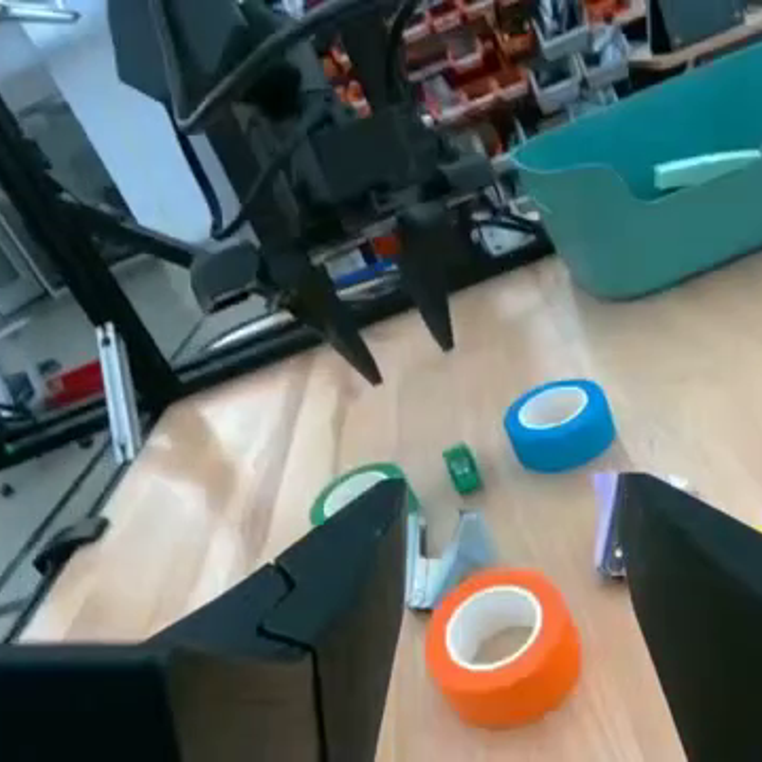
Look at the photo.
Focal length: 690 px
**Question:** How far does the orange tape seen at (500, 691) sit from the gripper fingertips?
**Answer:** 17.7 centimetres

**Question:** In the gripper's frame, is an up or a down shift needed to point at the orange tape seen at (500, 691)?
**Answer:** down

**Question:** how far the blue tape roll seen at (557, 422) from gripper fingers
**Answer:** 32.3 centimetres

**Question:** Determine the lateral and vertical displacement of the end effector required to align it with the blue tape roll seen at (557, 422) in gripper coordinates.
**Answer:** 5.8 centimetres right, 11.5 centimetres down

